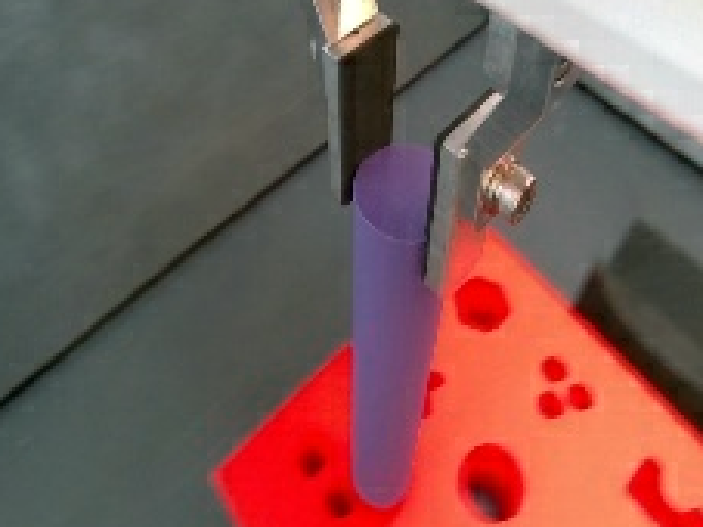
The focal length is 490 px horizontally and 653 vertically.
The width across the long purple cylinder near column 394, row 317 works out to 30 mm.
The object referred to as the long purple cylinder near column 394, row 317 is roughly 157 mm long.
